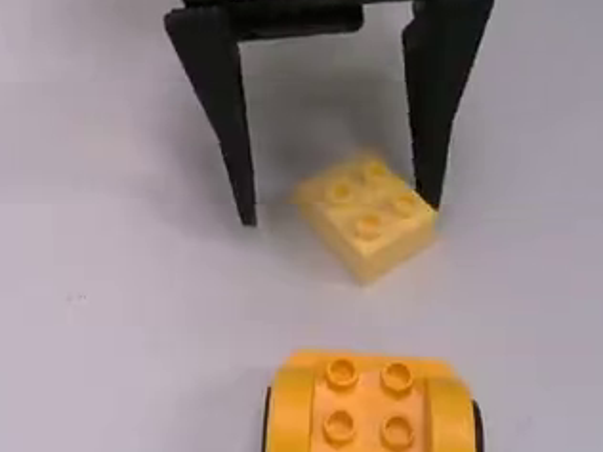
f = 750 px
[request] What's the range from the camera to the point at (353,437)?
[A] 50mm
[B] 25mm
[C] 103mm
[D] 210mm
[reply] D
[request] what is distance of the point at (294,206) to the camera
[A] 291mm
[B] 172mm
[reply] A
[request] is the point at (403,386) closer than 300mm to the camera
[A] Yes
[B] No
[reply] A
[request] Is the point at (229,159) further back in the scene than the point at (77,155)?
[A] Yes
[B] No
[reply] B
